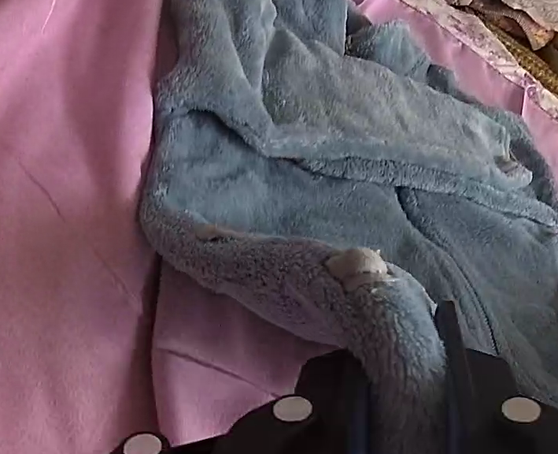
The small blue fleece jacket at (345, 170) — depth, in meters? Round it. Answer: 0.28 meters.
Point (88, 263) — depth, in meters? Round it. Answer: 0.18 meters.
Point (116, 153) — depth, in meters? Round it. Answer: 0.21 meters.
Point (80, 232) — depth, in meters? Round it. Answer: 0.19 meters.
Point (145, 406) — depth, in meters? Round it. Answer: 0.16 meters.
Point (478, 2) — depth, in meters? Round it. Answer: 0.66 meters.
